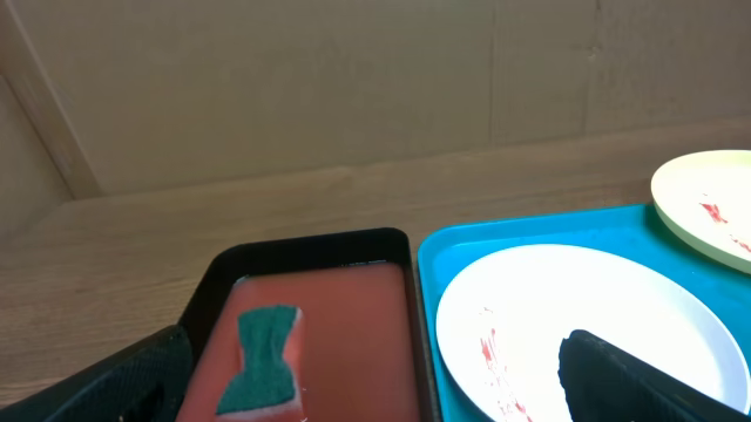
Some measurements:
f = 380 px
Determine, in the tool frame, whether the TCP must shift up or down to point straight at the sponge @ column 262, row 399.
You'd move down.
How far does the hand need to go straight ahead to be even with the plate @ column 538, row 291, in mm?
Approximately 187 millimetres.
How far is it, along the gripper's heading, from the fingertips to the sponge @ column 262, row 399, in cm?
Around 9 centimetres to go.
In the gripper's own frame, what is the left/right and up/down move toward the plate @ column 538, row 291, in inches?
You'd move 5 inches right and 5 inches down.
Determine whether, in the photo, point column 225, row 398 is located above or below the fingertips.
In the photo, point column 225, row 398 is below the fingertips.
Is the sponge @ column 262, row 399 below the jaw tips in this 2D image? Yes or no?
Yes.
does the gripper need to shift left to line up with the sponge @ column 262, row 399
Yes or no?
yes
